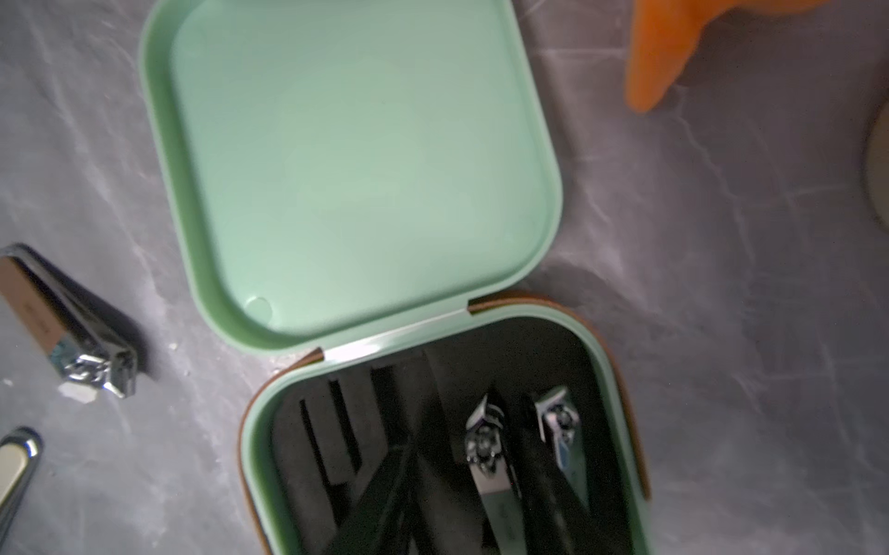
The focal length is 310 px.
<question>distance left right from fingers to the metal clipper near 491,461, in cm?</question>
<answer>1.1 to the right</answer>
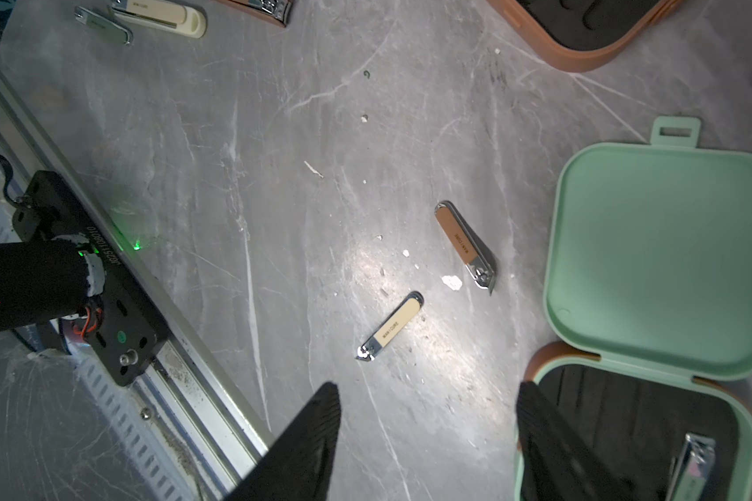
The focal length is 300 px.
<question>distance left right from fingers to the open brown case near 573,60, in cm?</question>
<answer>8.3 to the right</answer>
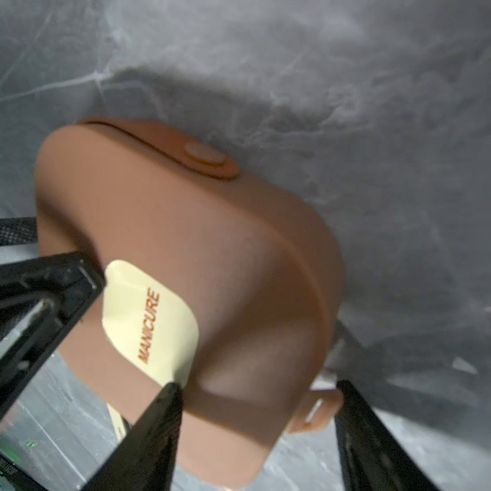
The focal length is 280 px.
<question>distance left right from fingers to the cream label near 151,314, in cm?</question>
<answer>3.0 to the left</answer>
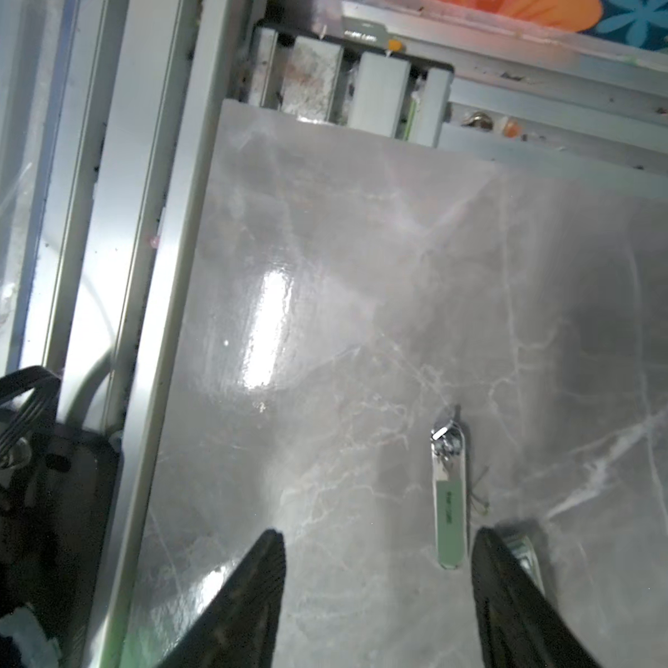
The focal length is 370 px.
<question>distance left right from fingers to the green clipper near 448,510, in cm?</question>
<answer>2.6 to the right</answer>
